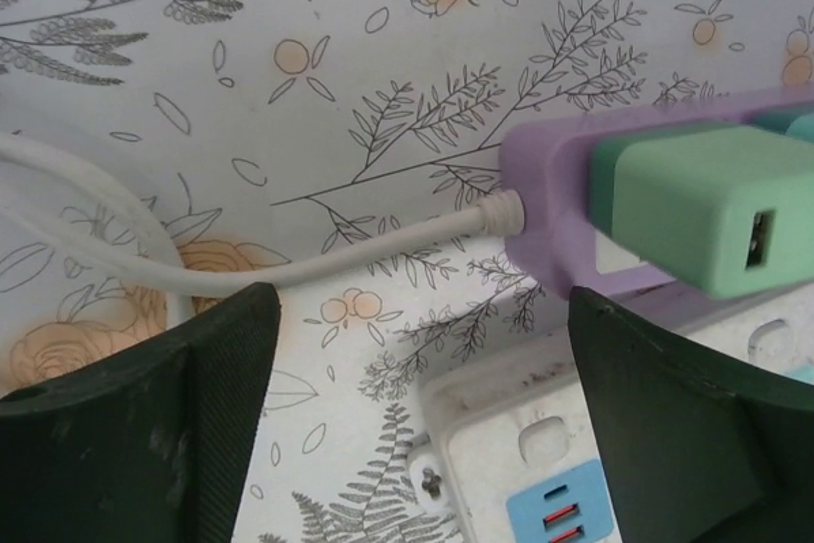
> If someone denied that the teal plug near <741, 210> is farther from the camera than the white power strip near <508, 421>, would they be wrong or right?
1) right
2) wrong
1)
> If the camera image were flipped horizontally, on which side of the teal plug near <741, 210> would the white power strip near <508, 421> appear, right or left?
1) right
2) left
1)
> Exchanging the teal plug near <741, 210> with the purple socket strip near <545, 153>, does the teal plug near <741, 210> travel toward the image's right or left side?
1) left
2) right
1)
